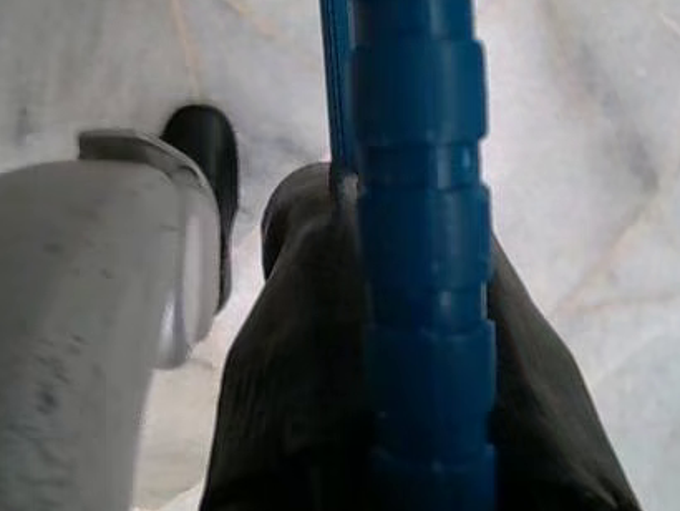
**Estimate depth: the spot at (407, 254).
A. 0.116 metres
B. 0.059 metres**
B

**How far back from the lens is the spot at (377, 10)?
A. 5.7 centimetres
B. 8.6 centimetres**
A

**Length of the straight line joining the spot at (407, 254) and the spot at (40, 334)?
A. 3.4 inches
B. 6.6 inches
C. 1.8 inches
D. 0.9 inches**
A

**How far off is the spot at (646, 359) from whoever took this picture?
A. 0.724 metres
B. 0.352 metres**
A

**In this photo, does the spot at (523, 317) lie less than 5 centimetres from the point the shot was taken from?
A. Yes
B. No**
B

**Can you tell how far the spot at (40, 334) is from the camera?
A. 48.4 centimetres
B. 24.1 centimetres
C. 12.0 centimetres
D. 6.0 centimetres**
C

